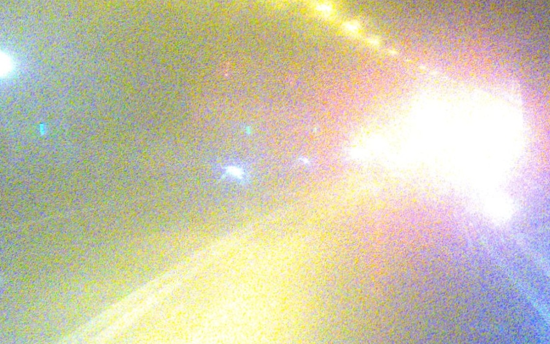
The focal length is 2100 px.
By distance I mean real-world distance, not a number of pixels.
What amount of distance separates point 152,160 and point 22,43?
1848 cm

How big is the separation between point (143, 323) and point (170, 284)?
11.8 ft

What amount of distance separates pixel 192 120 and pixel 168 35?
274cm

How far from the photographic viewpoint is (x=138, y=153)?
62.9m

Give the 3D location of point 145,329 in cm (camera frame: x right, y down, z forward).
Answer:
(-98, 118, 1595)

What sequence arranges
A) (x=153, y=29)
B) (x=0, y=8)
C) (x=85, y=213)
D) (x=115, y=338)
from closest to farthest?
(x=115, y=338) → (x=85, y=213) → (x=0, y=8) → (x=153, y=29)

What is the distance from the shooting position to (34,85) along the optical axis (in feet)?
149

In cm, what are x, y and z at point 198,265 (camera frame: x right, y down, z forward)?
(-84, 102, 2317)

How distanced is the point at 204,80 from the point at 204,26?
1710mm

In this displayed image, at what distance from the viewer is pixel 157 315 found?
17019mm

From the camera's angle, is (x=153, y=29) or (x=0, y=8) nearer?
(x=0, y=8)

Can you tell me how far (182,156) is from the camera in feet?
213

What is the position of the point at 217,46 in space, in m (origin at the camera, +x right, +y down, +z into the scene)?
(-1.81, -3.94, 66.41)

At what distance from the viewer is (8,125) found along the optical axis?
45.4 meters

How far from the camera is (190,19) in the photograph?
66429 millimetres

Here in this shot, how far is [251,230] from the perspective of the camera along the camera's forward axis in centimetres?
3045

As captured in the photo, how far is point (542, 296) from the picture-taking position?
1916 centimetres

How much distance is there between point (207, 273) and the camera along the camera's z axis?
2183 centimetres

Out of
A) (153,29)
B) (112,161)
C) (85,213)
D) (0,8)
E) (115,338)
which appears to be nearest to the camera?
(115,338)

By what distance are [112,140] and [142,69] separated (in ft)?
17.2

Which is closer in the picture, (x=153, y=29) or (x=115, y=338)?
(x=115, y=338)

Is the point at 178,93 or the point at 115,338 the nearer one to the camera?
the point at 115,338

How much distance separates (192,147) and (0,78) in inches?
812
